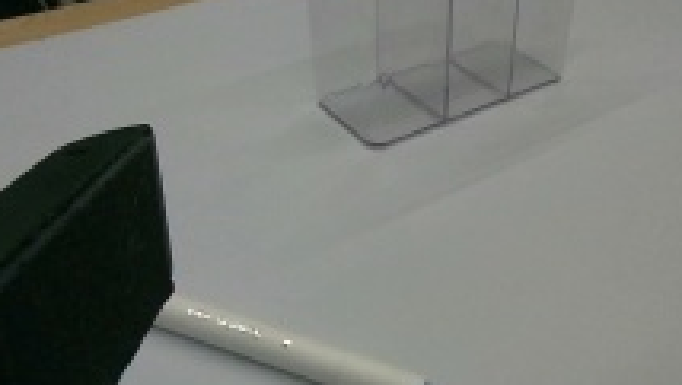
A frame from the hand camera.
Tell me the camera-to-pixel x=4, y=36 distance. Roughly 20.1 inches from the viewpoint.
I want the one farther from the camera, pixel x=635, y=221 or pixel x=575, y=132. Pixel x=575, y=132 is more distant.
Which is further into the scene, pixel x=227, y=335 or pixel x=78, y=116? Farther: pixel x=78, y=116
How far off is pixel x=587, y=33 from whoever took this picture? That's 16.8 inches.
